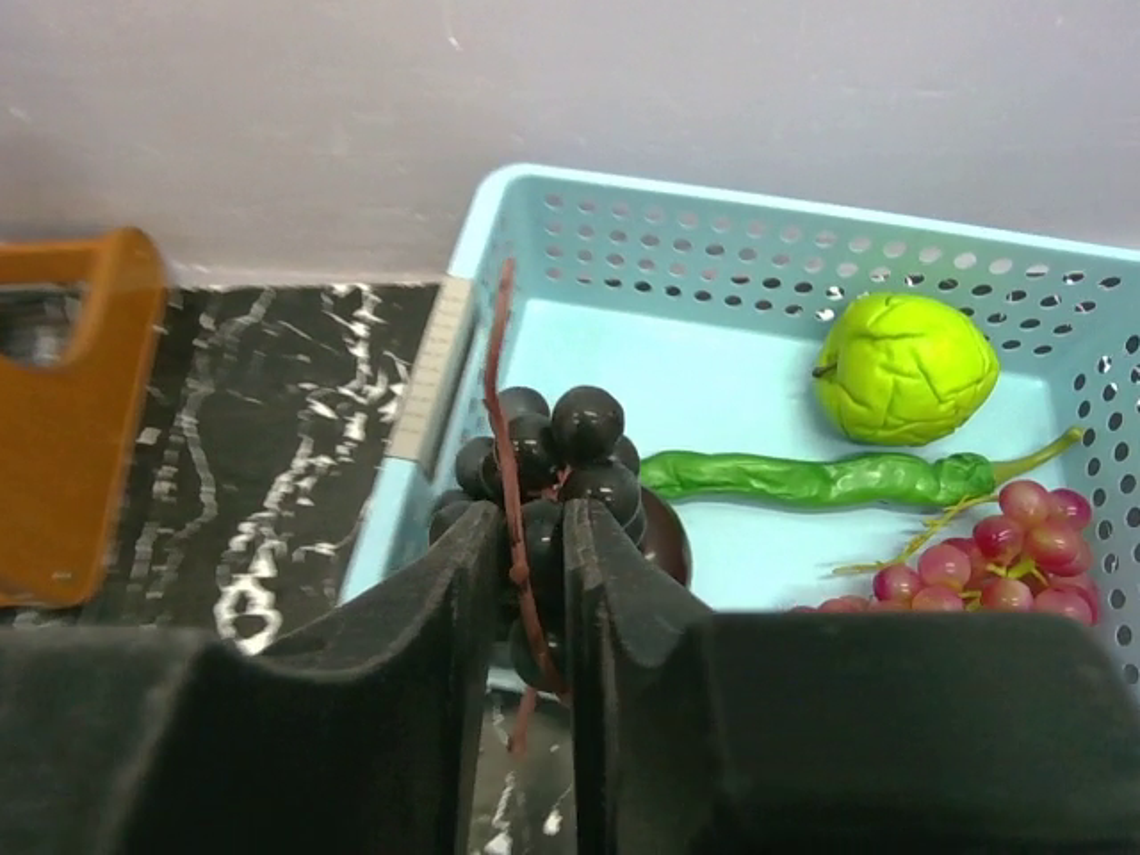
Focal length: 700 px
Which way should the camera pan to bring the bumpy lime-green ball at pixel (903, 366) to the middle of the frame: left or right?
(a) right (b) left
(a)
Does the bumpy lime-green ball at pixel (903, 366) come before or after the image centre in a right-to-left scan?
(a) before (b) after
(a)
